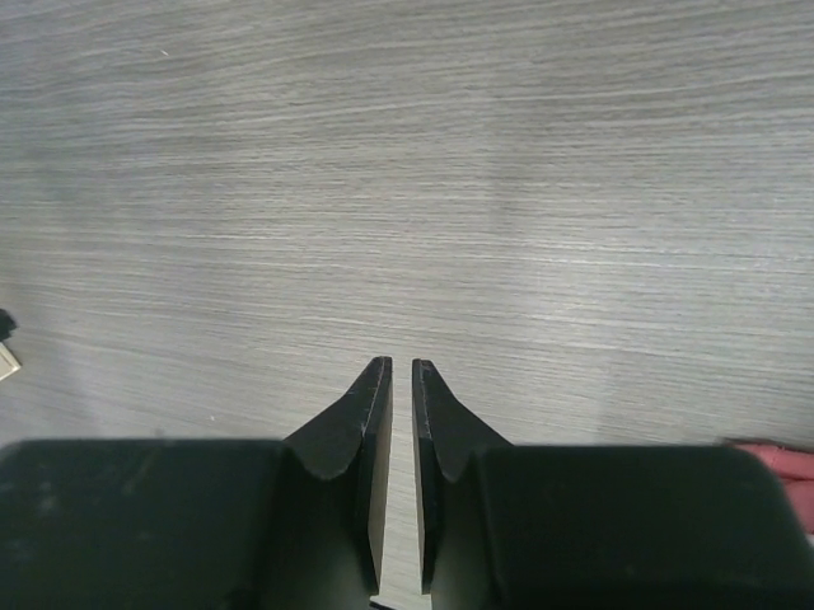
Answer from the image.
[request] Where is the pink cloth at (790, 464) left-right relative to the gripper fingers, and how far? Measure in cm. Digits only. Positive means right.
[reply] 18.0
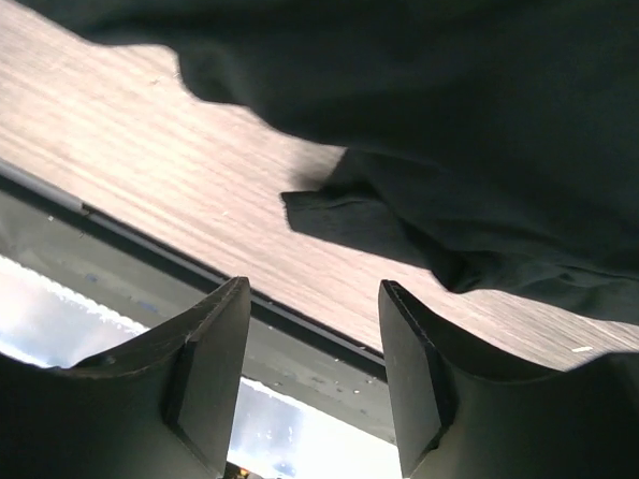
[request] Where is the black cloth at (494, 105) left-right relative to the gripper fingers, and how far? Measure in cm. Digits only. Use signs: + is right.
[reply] 5.2
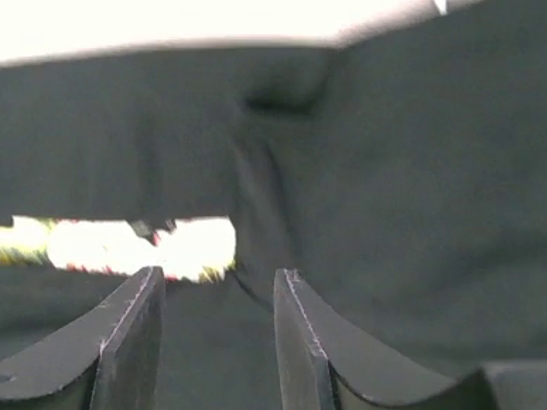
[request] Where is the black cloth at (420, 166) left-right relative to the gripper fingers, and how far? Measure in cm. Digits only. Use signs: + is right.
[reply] 11.1
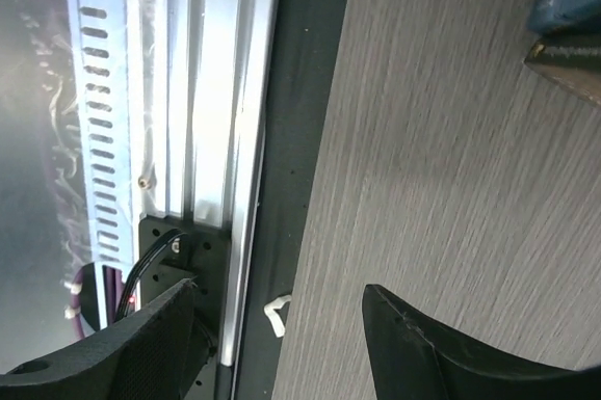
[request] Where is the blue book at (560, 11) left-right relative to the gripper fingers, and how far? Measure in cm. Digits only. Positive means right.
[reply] 11.8
